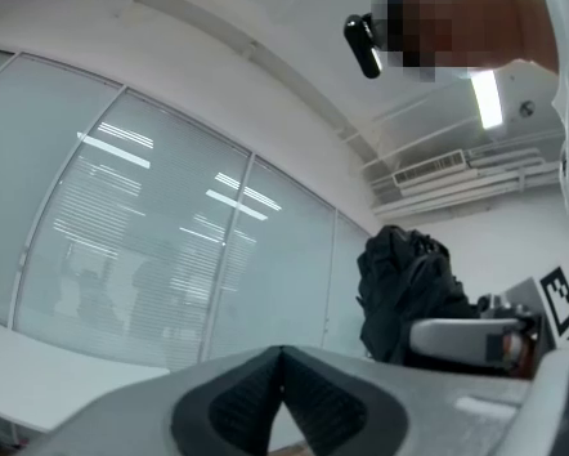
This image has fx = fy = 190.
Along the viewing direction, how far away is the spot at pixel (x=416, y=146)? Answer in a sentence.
The spot at pixel (x=416, y=146) lies at roughly 280.7 cm from the camera.

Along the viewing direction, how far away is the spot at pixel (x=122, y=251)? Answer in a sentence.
The spot at pixel (x=122, y=251) lies at roughly 102.8 cm from the camera.

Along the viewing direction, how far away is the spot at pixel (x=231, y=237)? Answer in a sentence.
The spot at pixel (x=231, y=237) lies at roughly 157.8 cm from the camera.

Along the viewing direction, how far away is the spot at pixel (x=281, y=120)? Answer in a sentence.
The spot at pixel (x=281, y=120) lies at roughly 230.4 cm from the camera.

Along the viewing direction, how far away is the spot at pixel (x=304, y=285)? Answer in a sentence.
The spot at pixel (x=304, y=285) lies at roughly 198.9 cm from the camera.

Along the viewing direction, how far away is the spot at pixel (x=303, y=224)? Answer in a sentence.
The spot at pixel (x=303, y=224) lies at roughly 217.1 cm from the camera.

